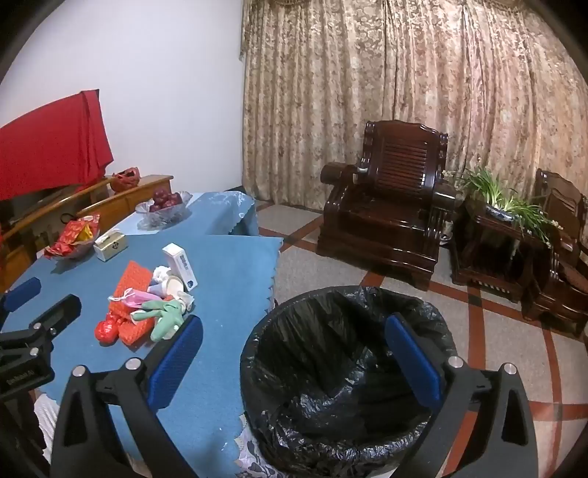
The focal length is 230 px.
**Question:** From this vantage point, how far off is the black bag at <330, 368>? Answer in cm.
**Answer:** 40 centimetres

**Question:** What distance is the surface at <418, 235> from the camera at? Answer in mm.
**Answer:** 1163 millimetres

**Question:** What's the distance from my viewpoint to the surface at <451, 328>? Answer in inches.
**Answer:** 37 inches

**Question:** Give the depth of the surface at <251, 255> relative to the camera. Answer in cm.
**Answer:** 62 centimetres

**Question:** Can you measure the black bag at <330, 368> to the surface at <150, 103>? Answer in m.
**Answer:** 2.31 metres

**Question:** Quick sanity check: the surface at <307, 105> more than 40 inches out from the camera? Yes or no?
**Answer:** yes

